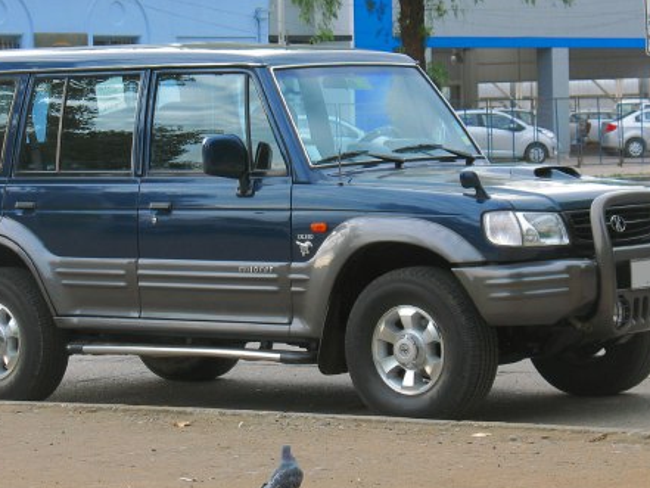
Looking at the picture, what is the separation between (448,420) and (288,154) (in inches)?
67.1

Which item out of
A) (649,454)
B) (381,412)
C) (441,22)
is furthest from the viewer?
(441,22)

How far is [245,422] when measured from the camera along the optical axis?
900 centimetres

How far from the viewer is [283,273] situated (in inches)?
365

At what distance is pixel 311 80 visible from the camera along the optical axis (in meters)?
9.71

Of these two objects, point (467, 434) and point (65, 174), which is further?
point (65, 174)

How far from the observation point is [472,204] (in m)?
8.73

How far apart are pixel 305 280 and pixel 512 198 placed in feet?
3.93

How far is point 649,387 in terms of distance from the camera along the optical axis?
1052cm

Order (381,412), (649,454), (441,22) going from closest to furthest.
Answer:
(649,454), (381,412), (441,22)

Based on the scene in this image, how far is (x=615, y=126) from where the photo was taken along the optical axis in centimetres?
5164

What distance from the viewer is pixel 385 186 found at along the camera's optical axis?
9.06m

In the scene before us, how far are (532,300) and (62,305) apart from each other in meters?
2.91

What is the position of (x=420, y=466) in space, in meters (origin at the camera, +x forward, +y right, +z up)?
(7.63, 0.41, -0.95)

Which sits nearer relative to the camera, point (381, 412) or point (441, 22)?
point (381, 412)

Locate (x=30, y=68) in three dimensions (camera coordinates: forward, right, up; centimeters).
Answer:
(1039, -173, 103)

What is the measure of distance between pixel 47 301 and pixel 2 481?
2638 mm

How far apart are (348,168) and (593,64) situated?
5717cm

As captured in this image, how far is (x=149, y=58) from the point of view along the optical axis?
9976 mm

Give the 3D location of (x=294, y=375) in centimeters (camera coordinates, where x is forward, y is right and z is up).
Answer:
(1185, -21, -87)

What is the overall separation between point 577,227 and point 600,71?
58.0 meters

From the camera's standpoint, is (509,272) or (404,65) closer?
(509,272)

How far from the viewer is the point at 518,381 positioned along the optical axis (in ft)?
36.2
